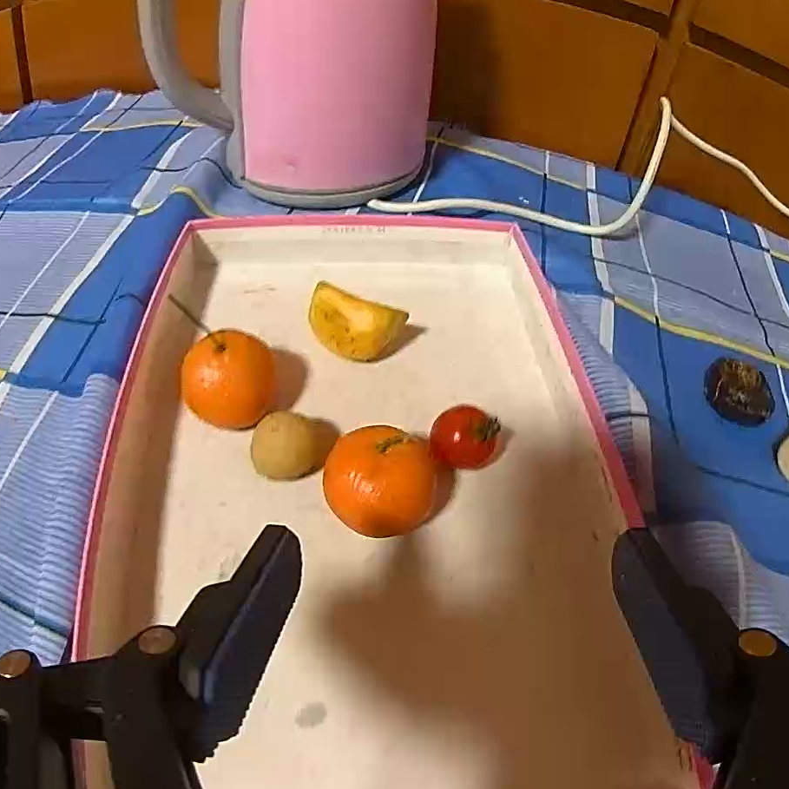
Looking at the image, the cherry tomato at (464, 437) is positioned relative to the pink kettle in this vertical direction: down.
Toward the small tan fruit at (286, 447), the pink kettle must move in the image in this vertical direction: down.
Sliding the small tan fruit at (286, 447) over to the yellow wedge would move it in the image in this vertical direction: up.
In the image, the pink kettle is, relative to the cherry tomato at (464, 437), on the left.
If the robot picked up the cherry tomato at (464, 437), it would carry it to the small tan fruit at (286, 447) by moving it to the left in the frame.
